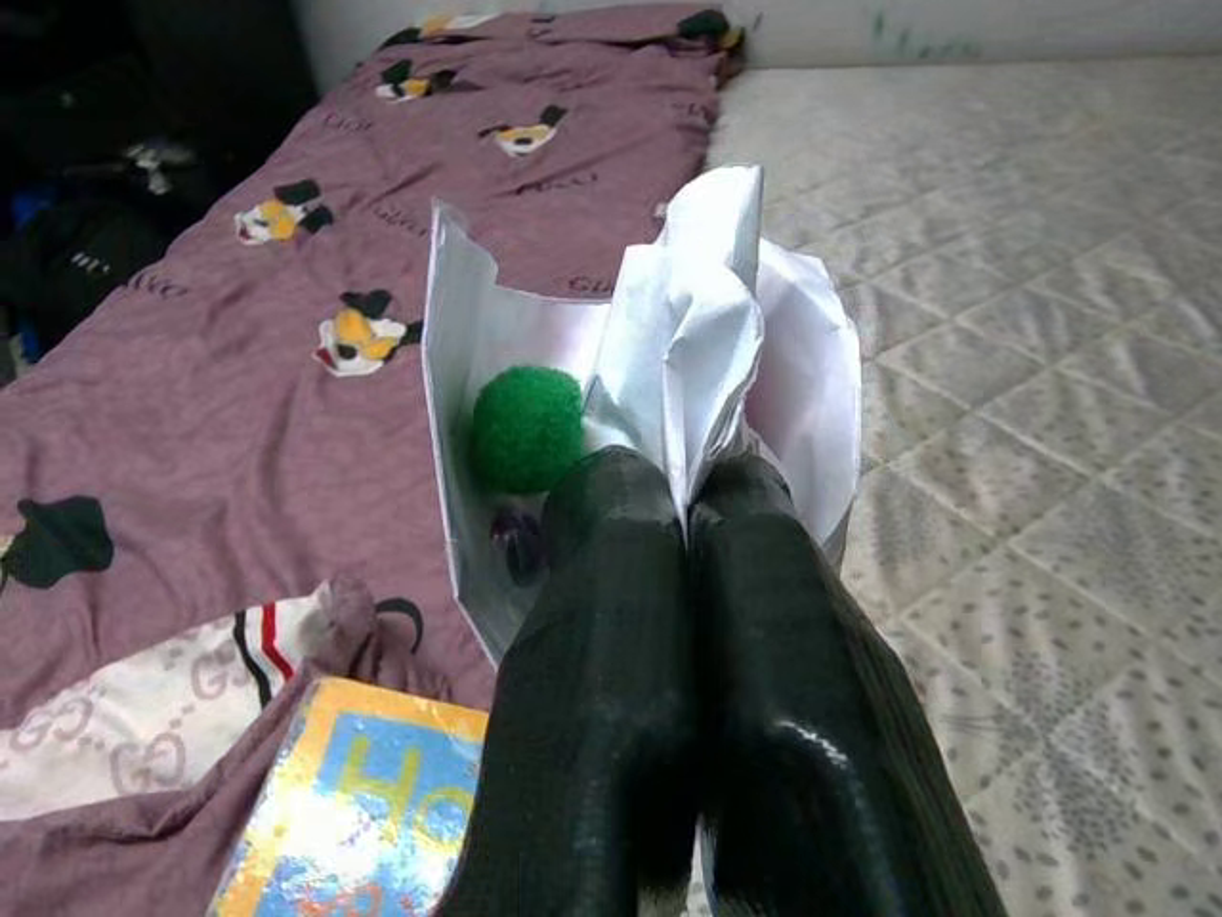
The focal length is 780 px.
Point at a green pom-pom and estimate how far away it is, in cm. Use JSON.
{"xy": [527, 411], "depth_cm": 10.2}
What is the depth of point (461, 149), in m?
1.050
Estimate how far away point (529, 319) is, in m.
0.118
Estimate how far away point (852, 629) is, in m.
0.064
